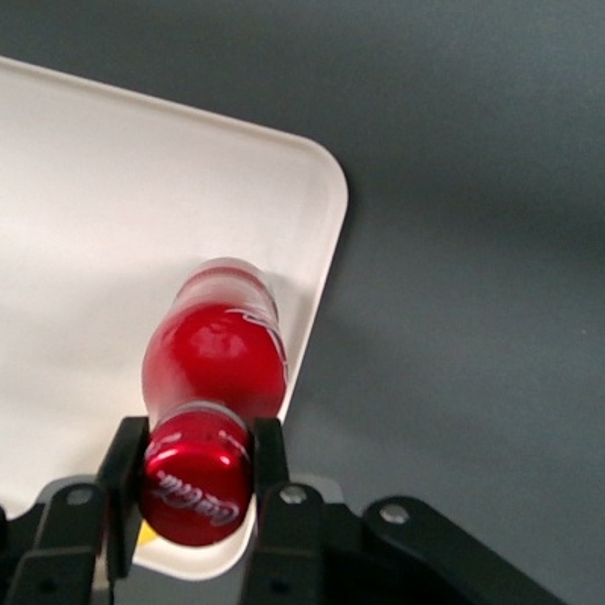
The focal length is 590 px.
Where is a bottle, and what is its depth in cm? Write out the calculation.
Pixel: (214, 366)
Edge pixels: (146, 400), (280, 403)
Size in the image = √((280 - 146)² + (403 - 400)²) = 134 px
True size ≈ 4.1 cm
Depth = focal length · true size / size in the image = 590 · 4.1 / 134 = 18.1 cm
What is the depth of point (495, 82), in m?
0.329
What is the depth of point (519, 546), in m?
0.334
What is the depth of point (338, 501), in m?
0.115
